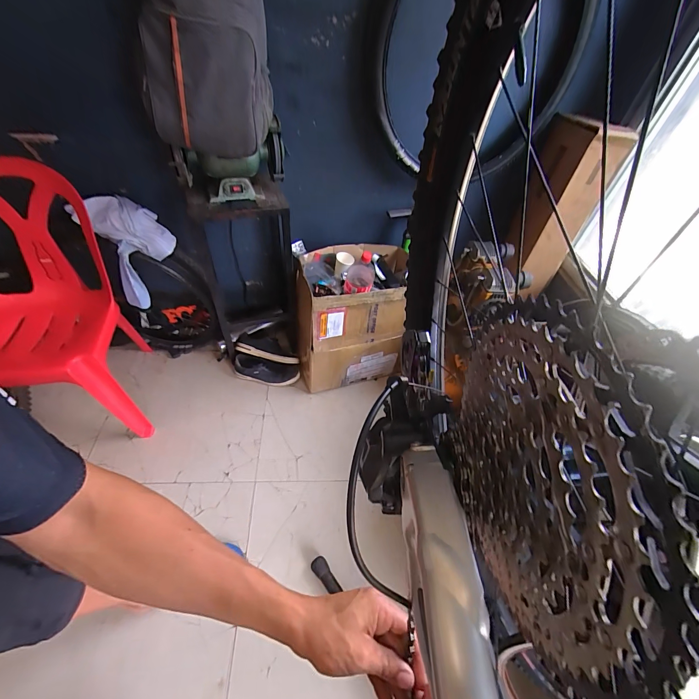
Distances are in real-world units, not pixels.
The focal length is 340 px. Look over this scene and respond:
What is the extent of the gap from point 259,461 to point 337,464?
28.3cm

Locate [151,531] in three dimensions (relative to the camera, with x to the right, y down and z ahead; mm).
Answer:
(-183, 168, 312)

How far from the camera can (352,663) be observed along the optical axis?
0.315 meters

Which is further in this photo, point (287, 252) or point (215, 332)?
point (215, 332)

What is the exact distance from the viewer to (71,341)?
3.816 feet

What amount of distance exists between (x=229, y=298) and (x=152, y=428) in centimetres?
59.8

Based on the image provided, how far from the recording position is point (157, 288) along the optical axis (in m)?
1.411

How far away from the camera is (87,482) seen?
295mm

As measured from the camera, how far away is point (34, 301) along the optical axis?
1069 millimetres

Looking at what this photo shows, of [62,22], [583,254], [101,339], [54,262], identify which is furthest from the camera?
[583,254]

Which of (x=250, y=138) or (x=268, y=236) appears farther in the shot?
(x=268, y=236)

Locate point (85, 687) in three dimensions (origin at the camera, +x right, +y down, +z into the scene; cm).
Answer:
(-63.8, 81.8, 81.7)

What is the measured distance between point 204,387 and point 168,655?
82.4 cm

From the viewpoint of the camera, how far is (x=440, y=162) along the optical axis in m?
0.353

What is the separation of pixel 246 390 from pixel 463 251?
38.91 inches

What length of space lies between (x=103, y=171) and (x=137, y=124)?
1.045ft

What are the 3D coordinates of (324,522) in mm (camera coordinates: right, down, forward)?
(-80, 564, 1102)

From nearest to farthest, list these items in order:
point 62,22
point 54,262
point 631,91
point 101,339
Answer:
point 62,22 < point 631,91 < point 54,262 < point 101,339

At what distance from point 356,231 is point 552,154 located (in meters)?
0.673

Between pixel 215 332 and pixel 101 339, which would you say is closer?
pixel 101 339

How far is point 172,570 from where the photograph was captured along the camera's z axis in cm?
30.9

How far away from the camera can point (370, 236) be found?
1.268 meters

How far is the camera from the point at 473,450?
186 millimetres
